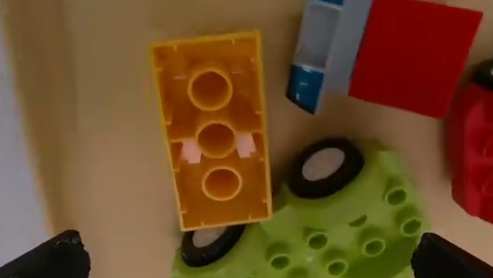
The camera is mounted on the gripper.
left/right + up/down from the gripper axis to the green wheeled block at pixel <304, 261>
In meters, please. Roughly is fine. right 0.02, down 0.04
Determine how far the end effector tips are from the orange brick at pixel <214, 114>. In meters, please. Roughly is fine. 0.04
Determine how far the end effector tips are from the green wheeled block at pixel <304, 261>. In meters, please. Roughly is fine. 0.05
